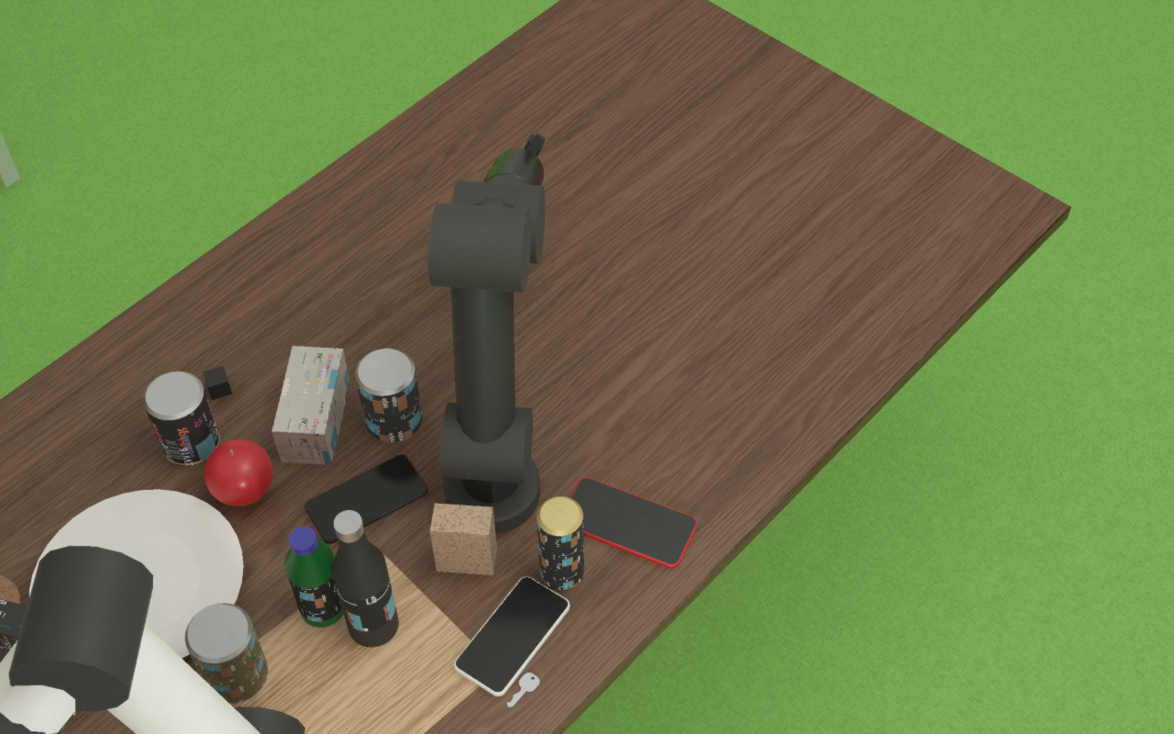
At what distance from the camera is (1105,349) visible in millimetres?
3156

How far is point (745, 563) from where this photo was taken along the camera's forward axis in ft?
9.39

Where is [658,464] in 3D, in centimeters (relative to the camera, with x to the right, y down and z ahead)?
(9.0, 12.4, 196.4)

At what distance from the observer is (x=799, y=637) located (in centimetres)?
277.0

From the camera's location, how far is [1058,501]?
293.7 centimetres

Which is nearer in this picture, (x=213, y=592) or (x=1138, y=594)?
(x=213, y=592)

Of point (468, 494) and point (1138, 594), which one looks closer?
point (468, 494)

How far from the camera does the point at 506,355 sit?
1.74 metres

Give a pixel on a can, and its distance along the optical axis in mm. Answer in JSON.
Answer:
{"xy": [560, 542], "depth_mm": 1763}

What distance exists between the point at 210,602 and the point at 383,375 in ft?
1.12

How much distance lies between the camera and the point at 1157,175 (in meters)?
3.45

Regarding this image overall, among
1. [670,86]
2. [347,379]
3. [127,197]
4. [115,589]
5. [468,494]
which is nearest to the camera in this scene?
[115,589]

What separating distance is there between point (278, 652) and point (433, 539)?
0.736 ft

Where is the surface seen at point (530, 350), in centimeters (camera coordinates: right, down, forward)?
(-7.6, -2.2, 207.5)

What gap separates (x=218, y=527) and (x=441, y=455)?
0.31 m

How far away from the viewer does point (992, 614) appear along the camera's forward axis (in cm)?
279.4

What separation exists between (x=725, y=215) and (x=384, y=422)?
60.3cm

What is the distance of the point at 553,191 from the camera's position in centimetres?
225.2
